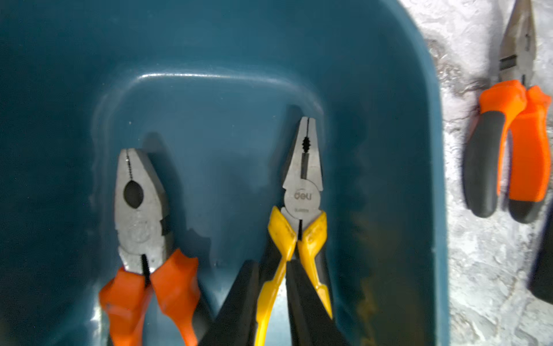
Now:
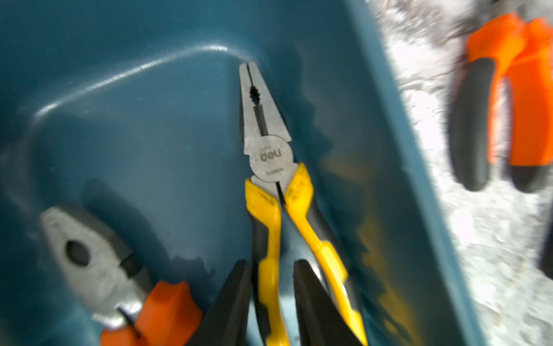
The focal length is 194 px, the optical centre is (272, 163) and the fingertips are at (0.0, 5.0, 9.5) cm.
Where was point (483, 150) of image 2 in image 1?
[493, 185]
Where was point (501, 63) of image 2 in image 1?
[507, 117]
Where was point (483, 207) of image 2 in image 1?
[486, 232]
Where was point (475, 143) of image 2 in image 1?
[485, 178]
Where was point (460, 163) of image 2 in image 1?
[472, 192]
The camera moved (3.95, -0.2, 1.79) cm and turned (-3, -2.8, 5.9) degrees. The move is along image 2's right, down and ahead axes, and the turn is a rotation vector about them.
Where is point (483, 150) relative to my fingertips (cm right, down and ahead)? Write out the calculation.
In image 1: (493, 185)
Lens distortion: small
Without the rotation = (493, 185) rotated by (3, 2.8, -5.9) degrees = (516, 151)
Shift in x = 516 − 483 = 33 px
Pixels from centre = 516 − 272 = 244 px
Depth = (focal length × move right − pixels from centre × move ahead) / shift = (194 × 3.95 − 244 × 1.79) / 33 = (766.3 − 436.76) / 33 = 329.54 / 33 = 10.0 cm
Right of the camera = (x − centre x) × depth / focal length = (483 − 272) × 10.0 / 194 = 10.9 cm
Down from the camera = (y − centre y) × depth / focal length = (150 − 163) × 10.0 / 194 = -0.7 cm
Offset = (right, down, depth) − fingertips = (10.9, -0.7, 10.0) − (0.0, 5.0, 9.5) = (10.9, -5.7, 0.5) cm
Between the fingers? no
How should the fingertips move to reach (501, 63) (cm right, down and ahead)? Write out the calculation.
In image 1: (507, 117)
Lens distortion: small
Without the rotation = (507, 117) rotated by (3, 2.8, -5.9) degrees = (529, 76)
Shift in x = 529 − 501 = 28 px
Pixels from centre = 529 − 272 = 257 px
Depth = (focal length × move right − pixels from centre × move ahead) / shift = (194 × 3.95 − 257 × 1.79) / 28 = (766.3 − 460.03) / 28 = 306.27 / 28 = 10.9 cm
Right of the camera ≈ 13.0 cm
Down from the camera ≈ -5.2 cm
Offset = (right, down, depth) − fingertips = (13.0, -5.2, 10.9) − (0.0, 5.0, 9.5) = (13.0, -10.2, 1.4) cm
Between the fingers? no
